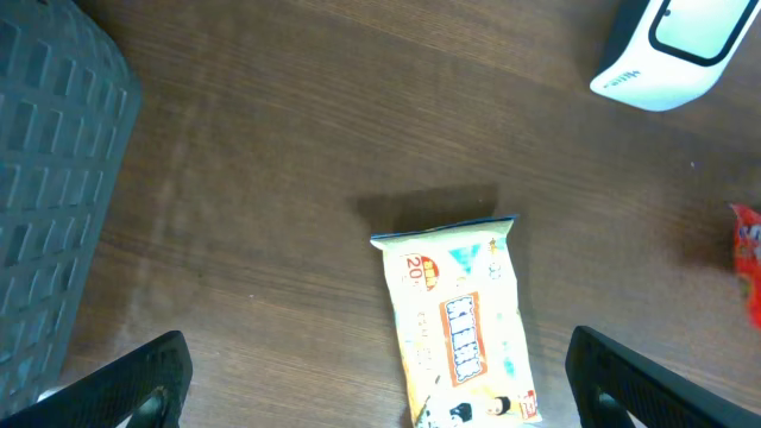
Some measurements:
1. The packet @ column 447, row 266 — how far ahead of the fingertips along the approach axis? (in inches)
The packet @ column 447, row 266: 8.7 in.
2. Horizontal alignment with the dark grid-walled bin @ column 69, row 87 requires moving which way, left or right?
The dark grid-walled bin @ column 69, row 87? left.
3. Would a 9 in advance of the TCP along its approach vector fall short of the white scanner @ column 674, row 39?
yes
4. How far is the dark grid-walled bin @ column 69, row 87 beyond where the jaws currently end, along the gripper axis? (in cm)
Looks like 17.9 cm.
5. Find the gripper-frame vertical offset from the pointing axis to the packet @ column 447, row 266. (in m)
The up/down move of the end effector in its own frame that lines it up with the packet @ column 447, row 266 is 0.122 m down.
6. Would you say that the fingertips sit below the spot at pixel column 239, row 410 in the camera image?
No.
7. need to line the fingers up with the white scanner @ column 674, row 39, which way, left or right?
Going by the photo, right.
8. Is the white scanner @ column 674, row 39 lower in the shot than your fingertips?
No.
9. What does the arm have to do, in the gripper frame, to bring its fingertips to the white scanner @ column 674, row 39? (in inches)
Go 10.0 in right, 2.5 in up and 11.6 in forward.
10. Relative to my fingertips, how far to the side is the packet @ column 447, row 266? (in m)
Around 0.060 m right.
